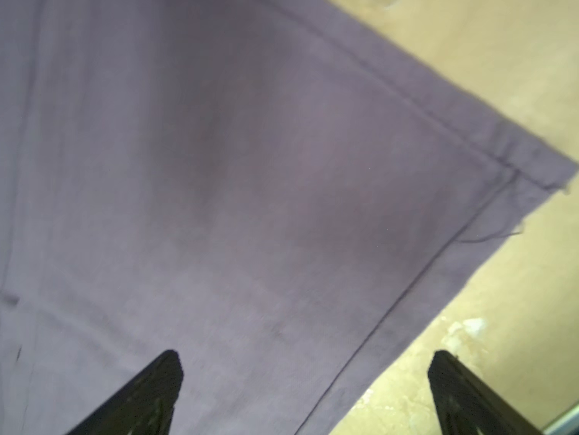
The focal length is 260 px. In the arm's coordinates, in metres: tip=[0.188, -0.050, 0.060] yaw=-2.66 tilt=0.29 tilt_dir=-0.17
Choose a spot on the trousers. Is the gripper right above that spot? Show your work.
Trousers: at (221, 173)
Going straight down, the gripper lands at: (326, 284)
Error right in the image ≈ -0.056 m
Error up in the image ≈ 0.059 m
Image right, in the arm's axes = (cos(yaw), sin(yaw)) = (cos(-2.66), sin(-2.66)) = (-0.886, -0.463)
Image up, in the arm's axes = (-sin(yaw), cos(yaw)) = (0.463, -0.886)
Move = error right * image right + error up * image up = -0.056 * (-0.886, -0.463) + 0.059 * (0.463, -0.886) = (0.077, -0.026) m
Target = tip + move = (0.188, -0.050) + (0.077, -0.026) = (0.265, -0.076) m
Length of the move = sqrt(0.077^2 + (-0.026)^2) = 0.081 m
Lined up (within 0.02 m)? 0.081 >= 0.02, so no
